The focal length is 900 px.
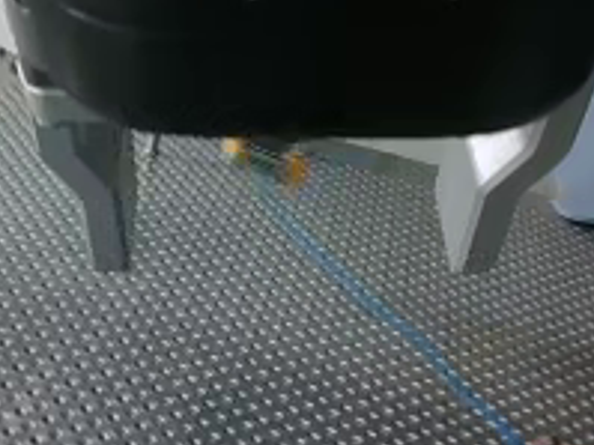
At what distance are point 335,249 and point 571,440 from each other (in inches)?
10.82

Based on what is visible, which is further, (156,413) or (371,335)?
(371,335)

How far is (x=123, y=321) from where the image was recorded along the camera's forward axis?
72.0 centimetres

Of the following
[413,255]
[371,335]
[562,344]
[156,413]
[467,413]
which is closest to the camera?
[156,413]

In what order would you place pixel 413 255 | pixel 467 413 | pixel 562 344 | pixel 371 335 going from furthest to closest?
pixel 413 255 > pixel 562 344 > pixel 371 335 > pixel 467 413

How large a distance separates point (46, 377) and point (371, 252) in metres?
0.368

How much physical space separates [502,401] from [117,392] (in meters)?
0.311

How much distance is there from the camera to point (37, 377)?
25.34 inches

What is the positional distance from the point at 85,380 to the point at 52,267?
0.461ft

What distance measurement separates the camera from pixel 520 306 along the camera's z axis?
0.876 m

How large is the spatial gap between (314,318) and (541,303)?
0.240 metres

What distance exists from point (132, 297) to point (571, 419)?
367mm

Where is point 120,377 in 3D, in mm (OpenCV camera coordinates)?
(-130, 115, 665)

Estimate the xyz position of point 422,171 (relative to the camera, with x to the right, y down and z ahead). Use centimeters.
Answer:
(14.6, -6.0, 107.8)

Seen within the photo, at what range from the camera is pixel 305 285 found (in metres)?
0.822

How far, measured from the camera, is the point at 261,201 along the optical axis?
3.059ft

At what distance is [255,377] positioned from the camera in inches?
27.60

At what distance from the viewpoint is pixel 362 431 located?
678 millimetres

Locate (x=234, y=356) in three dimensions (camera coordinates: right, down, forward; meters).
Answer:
(-0.050, 0.106, 0.715)

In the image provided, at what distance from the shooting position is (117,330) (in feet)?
2.328

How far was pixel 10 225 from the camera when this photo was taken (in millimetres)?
792

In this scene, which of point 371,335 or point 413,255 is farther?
point 413,255
